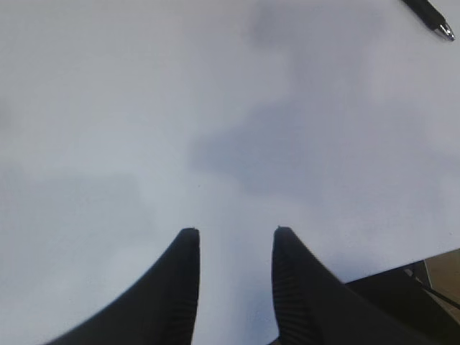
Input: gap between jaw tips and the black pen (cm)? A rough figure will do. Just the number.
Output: 25
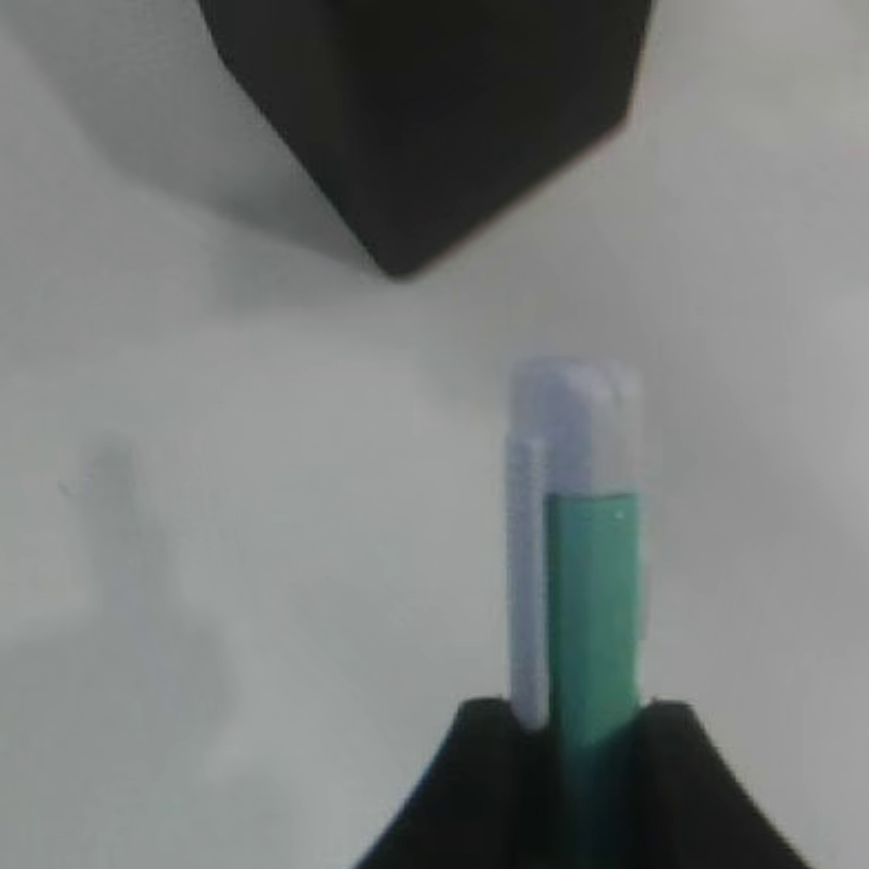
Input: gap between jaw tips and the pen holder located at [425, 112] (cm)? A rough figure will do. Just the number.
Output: 13
